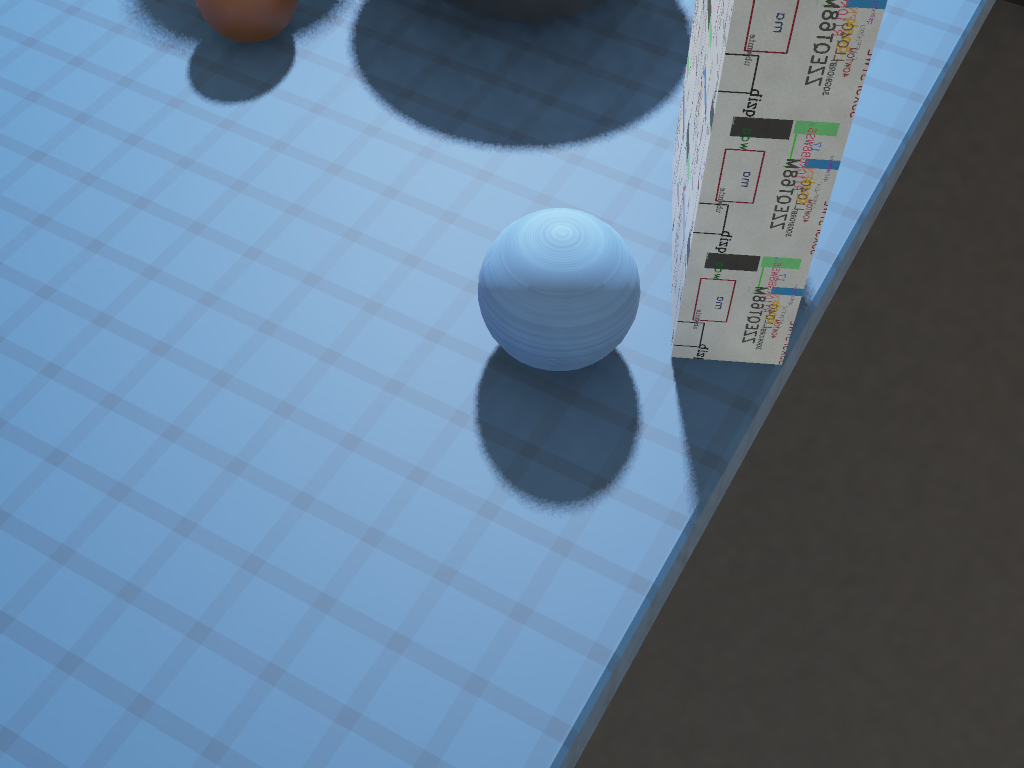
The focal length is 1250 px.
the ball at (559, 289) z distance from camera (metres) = 0.381
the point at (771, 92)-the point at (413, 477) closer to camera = point at (771, 92)
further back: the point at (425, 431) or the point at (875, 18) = point at (425, 431)
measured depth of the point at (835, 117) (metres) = 0.338
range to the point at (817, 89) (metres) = 0.331
